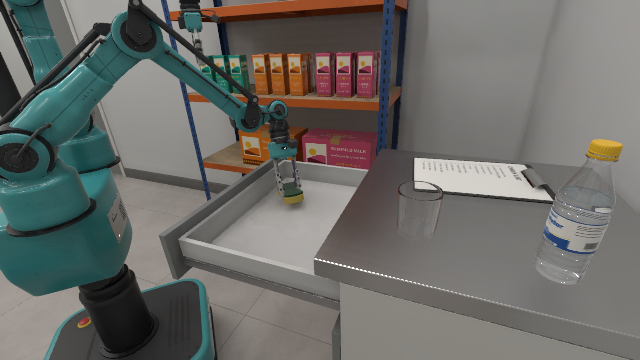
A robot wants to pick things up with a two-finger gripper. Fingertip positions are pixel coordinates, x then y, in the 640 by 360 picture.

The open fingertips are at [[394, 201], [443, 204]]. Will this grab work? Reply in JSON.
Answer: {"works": true}

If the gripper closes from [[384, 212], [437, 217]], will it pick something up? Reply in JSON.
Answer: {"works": false, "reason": "slips"}

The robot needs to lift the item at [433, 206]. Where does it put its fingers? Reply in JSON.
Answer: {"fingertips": [[394, 201], [444, 208]]}

